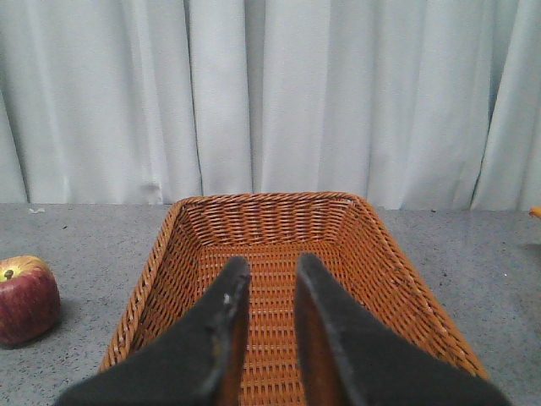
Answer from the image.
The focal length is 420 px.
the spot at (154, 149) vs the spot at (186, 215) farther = The spot at (154, 149).
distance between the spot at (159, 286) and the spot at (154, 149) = 311 millimetres.
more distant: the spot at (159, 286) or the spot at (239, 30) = The spot at (239, 30).
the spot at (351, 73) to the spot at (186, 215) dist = 304 millimetres.
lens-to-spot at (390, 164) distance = 656 millimetres.
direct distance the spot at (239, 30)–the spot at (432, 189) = 370 millimetres.
